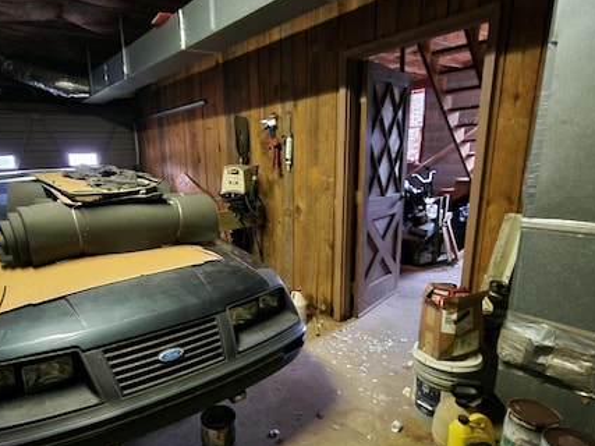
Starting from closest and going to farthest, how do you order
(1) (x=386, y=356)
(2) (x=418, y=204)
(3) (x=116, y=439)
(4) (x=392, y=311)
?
(3) (x=116, y=439) < (1) (x=386, y=356) < (4) (x=392, y=311) < (2) (x=418, y=204)

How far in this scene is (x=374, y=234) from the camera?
3.81 meters

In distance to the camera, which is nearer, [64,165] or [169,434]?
[169,434]

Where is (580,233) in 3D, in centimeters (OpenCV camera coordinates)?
(121, 6, 179)

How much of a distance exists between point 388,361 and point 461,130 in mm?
4718

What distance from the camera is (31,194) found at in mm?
2261

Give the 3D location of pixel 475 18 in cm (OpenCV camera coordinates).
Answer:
(103, -120, 253)

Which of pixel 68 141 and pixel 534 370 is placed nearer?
pixel 534 370

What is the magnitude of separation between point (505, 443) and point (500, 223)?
4.18 feet

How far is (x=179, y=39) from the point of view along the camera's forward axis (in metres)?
3.46

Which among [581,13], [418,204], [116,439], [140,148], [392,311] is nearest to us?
[116,439]

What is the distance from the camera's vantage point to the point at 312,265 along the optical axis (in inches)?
146

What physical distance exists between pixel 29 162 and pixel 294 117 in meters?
5.02

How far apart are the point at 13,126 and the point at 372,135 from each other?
5792 millimetres

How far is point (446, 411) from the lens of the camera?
6.44ft

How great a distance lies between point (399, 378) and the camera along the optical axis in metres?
2.68

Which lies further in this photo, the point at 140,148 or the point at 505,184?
the point at 140,148

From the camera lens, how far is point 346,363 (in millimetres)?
2842

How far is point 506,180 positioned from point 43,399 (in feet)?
8.76

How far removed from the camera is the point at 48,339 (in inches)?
48.7

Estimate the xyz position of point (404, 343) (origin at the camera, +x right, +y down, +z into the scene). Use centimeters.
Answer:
(89, 105, 319)

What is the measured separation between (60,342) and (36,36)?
537 centimetres

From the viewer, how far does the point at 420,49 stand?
4820 mm
